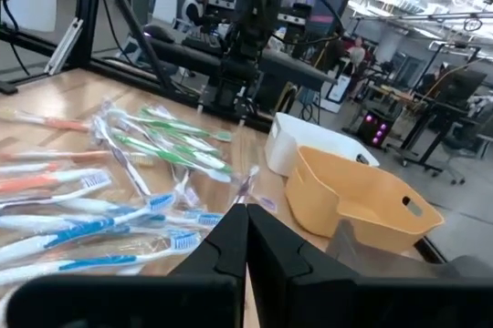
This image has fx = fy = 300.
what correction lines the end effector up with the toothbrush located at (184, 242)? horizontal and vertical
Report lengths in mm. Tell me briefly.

Slide 45 mm left and 122 mm down.

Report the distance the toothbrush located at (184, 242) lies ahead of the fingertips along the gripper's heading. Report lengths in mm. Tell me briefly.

Approx. 156 mm.

